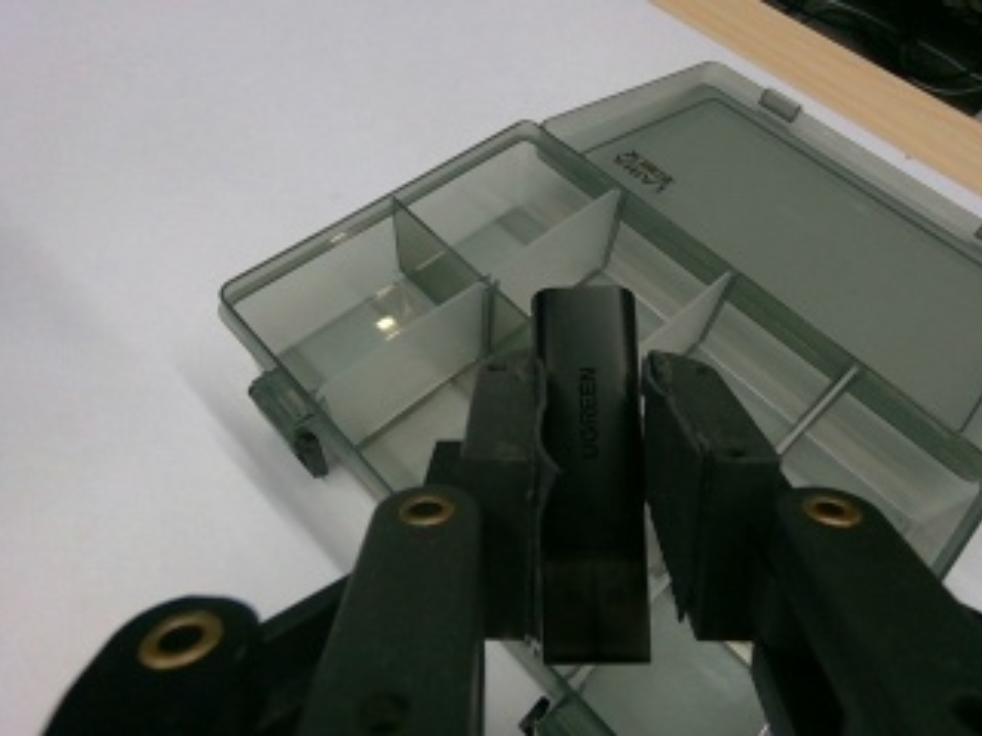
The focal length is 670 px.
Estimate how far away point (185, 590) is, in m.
0.187
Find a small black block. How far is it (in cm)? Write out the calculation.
Pixel: (590, 461)
Edge pixels: (581, 286), (596, 663)
Apparent size = √((596 − 581)² + (663 − 286)²) = 377 px
Physical size ≈ 5.1 cm
Distance = focal length × physical size / apparent size = 670 × 5.1 / 377 = 9.1 cm
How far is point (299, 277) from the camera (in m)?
0.211
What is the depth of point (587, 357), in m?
0.094
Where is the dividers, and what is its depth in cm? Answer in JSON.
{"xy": [563, 256], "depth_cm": 23.3}
